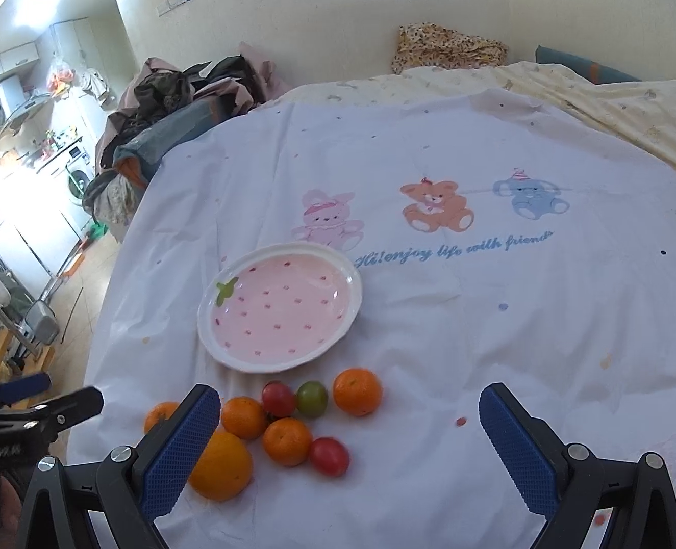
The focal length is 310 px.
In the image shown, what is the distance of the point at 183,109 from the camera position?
0.70 metres

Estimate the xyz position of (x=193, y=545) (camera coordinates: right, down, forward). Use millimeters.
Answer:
(-128, 226, 170)

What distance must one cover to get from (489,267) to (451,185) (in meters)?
0.19

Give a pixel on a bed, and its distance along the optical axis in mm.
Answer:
[618,315], 238 mm

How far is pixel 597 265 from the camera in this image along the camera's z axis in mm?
294

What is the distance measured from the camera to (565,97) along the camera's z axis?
2.119 ft

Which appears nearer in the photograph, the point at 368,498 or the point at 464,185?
the point at 368,498

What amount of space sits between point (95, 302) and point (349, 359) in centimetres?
177.8

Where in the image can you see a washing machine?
(78,175)

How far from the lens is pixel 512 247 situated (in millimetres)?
357

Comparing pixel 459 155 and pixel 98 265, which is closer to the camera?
pixel 459 155

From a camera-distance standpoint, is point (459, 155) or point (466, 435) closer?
point (466, 435)

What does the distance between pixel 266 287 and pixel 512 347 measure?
0.31 meters

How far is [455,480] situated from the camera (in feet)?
0.62

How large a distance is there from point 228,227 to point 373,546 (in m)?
0.50

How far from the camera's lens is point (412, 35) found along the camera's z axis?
1.21 meters

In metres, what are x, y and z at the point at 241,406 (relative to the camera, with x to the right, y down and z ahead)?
(-0.091, 0.121, 0.265)

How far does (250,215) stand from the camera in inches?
20.64

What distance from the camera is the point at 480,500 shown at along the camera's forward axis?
6.67 inches

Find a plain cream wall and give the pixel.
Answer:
(312, 9)
